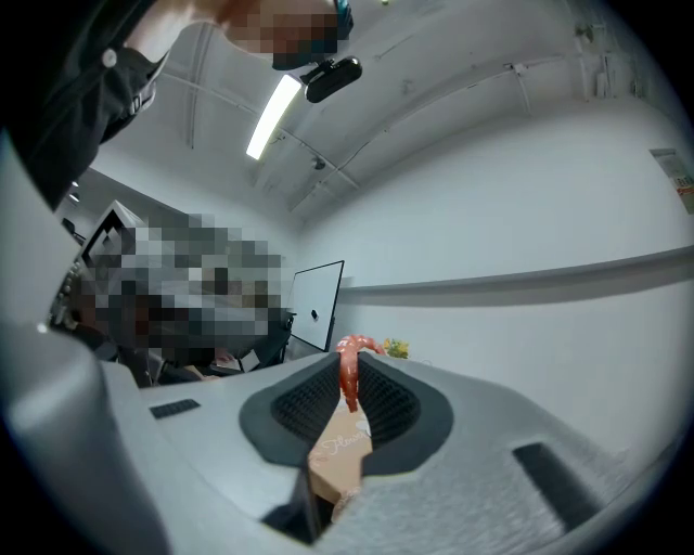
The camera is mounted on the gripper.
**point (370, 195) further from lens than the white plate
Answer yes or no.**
I'd need a view that shows the white plate, and this one doesn't.

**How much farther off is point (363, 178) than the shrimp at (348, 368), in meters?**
Approximately 1.76 m

